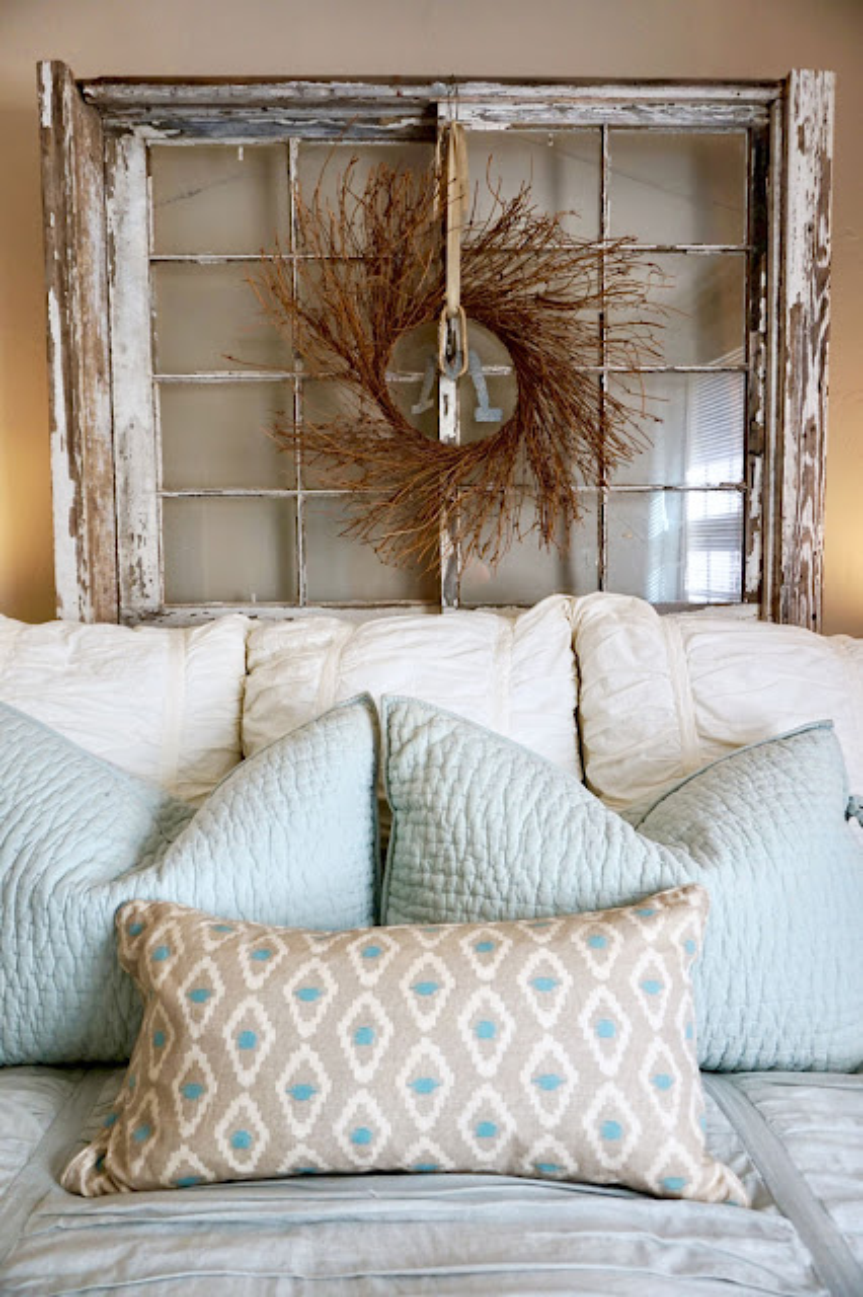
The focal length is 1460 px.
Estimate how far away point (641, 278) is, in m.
2.576
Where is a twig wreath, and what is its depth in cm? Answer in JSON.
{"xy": [501, 294], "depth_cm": 248.5}
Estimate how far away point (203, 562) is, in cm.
263.6
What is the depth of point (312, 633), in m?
2.205
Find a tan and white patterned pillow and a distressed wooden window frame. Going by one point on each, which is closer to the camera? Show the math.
Tan and white patterned pillow: pixel (410, 1050), depth ≈ 163.8 cm
Distressed wooden window frame: pixel (404, 112), depth ≈ 247.7 cm
Comparison: 163.8 < 247.7
Closer: tan and white patterned pillow
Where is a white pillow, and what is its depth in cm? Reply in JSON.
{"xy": [426, 669], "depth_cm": 211.7}
